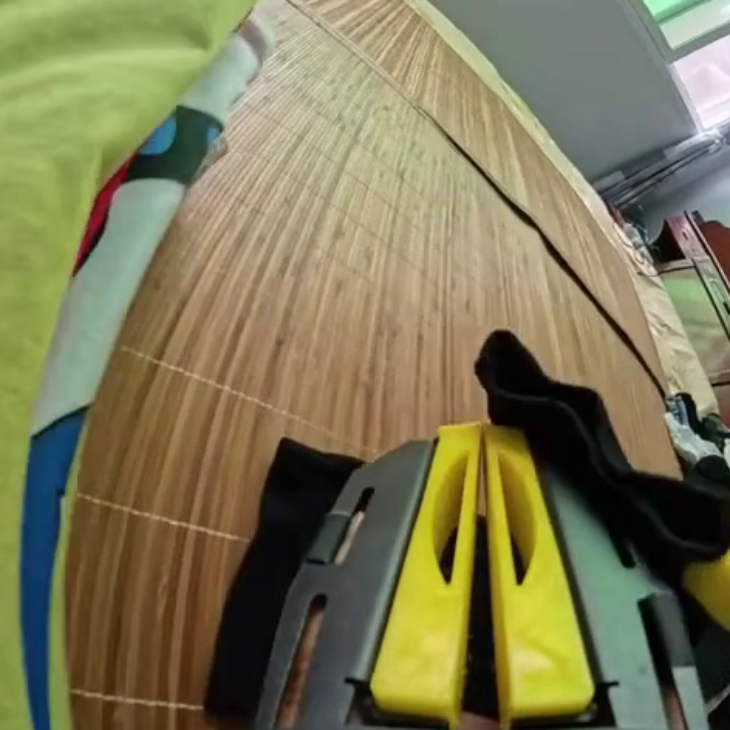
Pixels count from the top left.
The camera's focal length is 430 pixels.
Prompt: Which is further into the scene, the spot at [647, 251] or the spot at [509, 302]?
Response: spot at [647, 251]

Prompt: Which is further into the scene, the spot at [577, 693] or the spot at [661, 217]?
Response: spot at [661, 217]

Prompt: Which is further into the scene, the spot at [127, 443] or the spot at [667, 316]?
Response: spot at [667, 316]

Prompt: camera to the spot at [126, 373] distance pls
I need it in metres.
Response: 0.222

